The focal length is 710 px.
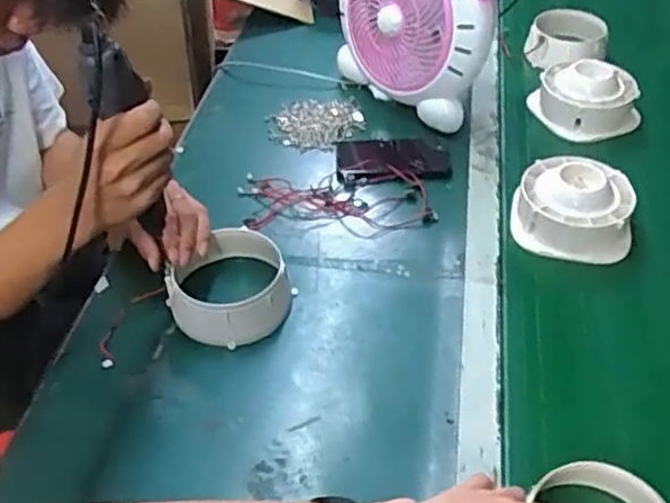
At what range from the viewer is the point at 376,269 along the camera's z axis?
31.81 inches

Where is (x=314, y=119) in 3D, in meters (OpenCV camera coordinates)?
(-0.030, -0.189, 1.016)

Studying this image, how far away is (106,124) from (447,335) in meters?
0.388

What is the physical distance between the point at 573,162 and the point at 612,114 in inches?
7.73

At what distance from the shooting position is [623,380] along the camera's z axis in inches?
28.19

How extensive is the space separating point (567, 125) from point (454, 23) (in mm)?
235

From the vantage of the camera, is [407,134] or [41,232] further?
[407,134]

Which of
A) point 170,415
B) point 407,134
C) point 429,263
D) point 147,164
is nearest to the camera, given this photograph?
point 147,164

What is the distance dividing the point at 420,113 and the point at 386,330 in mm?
386

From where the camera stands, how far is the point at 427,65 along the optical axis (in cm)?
93.9

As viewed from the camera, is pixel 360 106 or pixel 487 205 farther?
pixel 360 106

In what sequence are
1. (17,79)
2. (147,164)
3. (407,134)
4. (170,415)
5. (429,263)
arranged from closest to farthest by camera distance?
(147,164) → (170,415) → (429,263) → (17,79) → (407,134)

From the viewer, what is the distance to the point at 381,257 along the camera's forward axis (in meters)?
0.821

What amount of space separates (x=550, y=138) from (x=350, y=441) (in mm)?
603

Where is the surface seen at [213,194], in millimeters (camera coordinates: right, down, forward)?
(-156, -73, 908)

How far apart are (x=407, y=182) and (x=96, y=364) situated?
0.435 m

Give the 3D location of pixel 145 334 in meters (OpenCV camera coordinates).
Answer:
(-0.193, 0.085, 0.727)

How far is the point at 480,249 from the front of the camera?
2.666 ft

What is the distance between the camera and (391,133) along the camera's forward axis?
1004mm

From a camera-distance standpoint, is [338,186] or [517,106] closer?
[338,186]

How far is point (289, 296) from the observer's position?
745 mm

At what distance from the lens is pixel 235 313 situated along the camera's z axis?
0.706m

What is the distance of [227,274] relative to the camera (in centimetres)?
82.1
